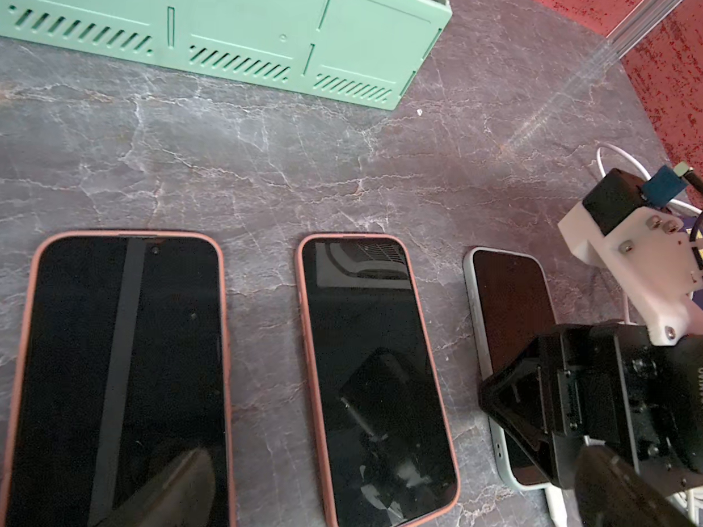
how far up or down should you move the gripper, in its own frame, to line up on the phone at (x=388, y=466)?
down 9 cm
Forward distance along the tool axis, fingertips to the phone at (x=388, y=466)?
7 cm
